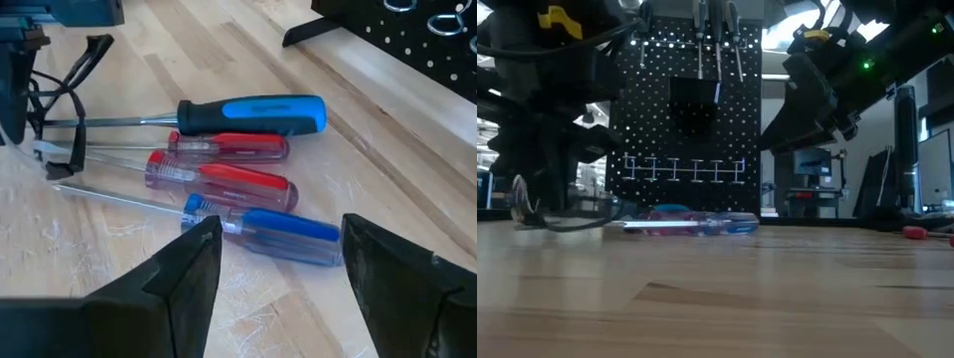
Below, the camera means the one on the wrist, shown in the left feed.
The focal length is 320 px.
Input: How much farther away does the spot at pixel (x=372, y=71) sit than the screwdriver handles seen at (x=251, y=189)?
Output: 5.0 inches
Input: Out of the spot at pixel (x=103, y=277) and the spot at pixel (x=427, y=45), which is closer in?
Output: the spot at pixel (x=103, y=277)
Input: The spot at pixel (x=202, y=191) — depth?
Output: 8.7 inches
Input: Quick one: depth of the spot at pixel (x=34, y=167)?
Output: 10.3 inches
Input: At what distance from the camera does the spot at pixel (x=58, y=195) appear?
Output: 9.6 inches
